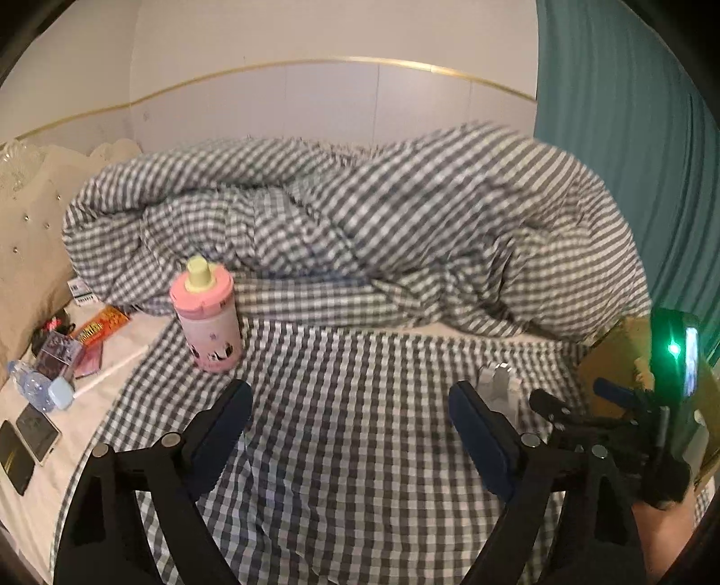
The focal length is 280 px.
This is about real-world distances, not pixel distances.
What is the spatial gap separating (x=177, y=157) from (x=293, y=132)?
0.850 m

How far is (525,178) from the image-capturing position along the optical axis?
298 mm

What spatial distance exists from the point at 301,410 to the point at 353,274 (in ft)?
0.648

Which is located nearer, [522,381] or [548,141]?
[522,381]

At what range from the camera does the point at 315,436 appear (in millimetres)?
292

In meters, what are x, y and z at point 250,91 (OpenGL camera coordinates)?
(-0.432, 0.950, -0.883)

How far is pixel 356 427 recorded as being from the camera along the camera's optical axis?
30.4cm

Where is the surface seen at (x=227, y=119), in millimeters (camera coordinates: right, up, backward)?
(-560, 864, -962)

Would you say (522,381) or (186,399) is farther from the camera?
(522,381)

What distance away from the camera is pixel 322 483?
0.243 metres

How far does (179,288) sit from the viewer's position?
0.289 meters

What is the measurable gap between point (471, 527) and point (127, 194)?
2.133 ft

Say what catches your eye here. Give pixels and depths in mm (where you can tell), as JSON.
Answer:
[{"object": "bed", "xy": [360, 450], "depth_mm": 278}, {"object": "water bottle", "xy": [38, 387]}, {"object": "bunched checked duvet", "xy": [360, 216], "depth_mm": 335}, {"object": "pink bottle", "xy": [208, 315], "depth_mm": 295}, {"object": "snack packet", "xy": [101, 325]}]

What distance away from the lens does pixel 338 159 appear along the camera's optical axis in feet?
1.669

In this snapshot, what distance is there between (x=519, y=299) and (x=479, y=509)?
31.2 cm

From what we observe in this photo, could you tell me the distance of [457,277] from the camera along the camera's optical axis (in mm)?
414

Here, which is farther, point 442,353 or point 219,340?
point 442,353

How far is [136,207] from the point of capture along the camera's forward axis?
0.352 meters
